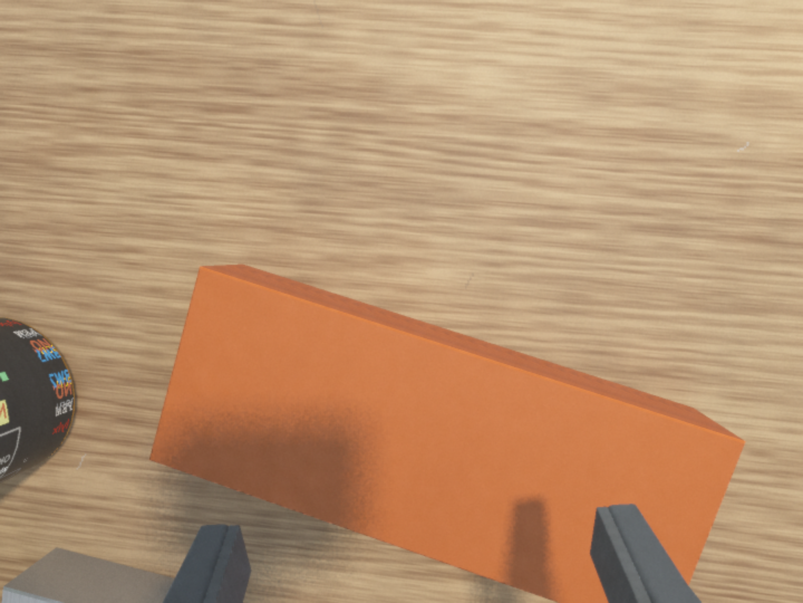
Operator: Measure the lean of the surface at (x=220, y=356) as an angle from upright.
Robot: approx. 90°
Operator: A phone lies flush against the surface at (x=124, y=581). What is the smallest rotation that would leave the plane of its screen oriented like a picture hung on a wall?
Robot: approx. 0°
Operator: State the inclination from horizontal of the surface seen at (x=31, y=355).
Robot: approx. 90°
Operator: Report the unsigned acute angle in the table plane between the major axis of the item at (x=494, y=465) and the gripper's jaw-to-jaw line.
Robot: approx. 20°
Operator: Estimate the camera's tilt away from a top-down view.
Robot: approx. 8°
